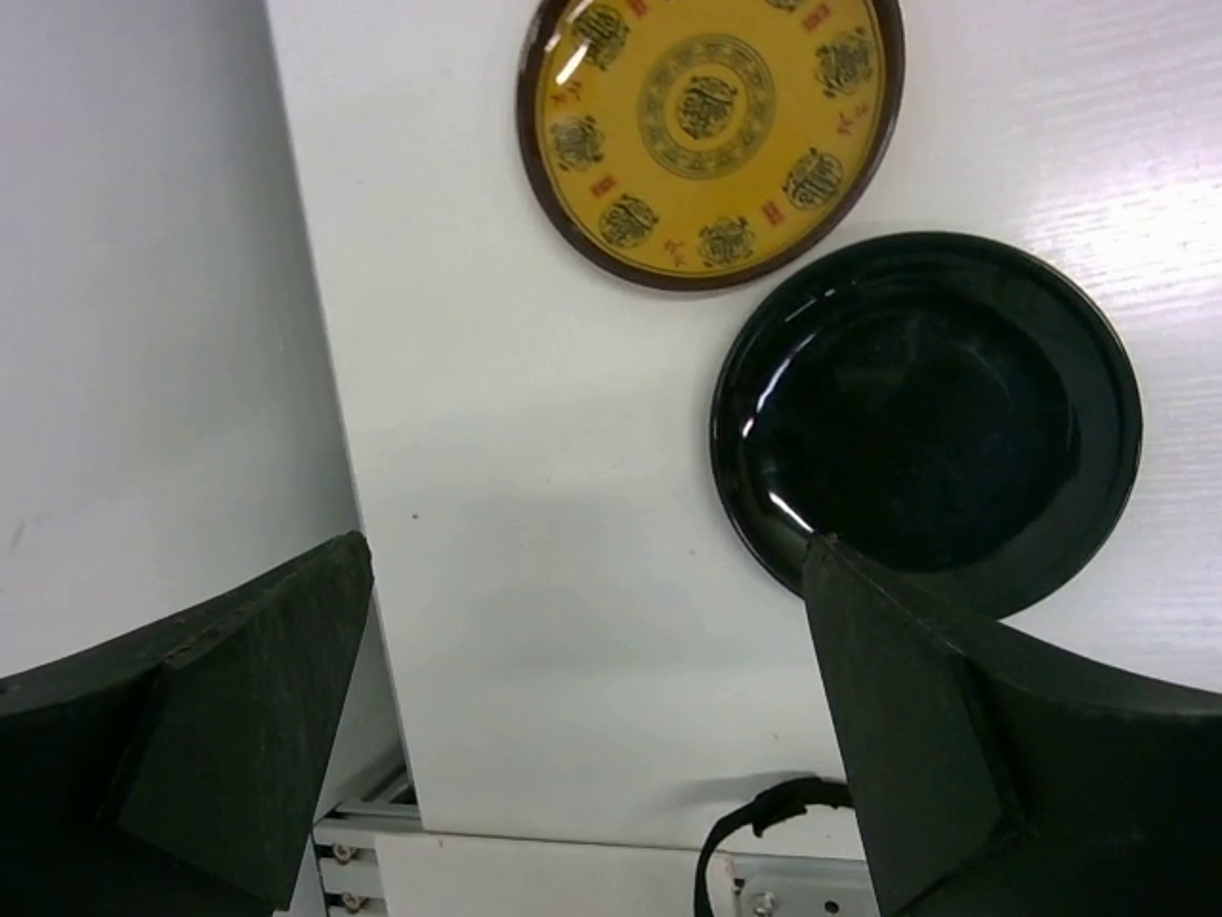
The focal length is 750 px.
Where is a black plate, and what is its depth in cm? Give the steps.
Position in the image: (927, 402)
Edges: (714, 395), (1139, 444)
Apparent span = sqrt((1139 - 714)^2 + (444 - 395)^2) = 428 px
True span ≈ 14.8 cm
Distance = focal length * true span / apparent span = 750 * 14.8 / 428 = 25.9 cm
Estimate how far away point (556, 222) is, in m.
0.310
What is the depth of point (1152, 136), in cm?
25.3
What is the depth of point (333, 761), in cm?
44.3
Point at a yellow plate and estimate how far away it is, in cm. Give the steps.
Position in the image: (701, 138)
Edges: (522, 145), (884, 145)
Apparent span = 884 - 522 = 362 px
True span ≈ 14.3 cm
Distance = focal length * true span / apparent span = 750 * 14.3 / 362 = 29.6 cm
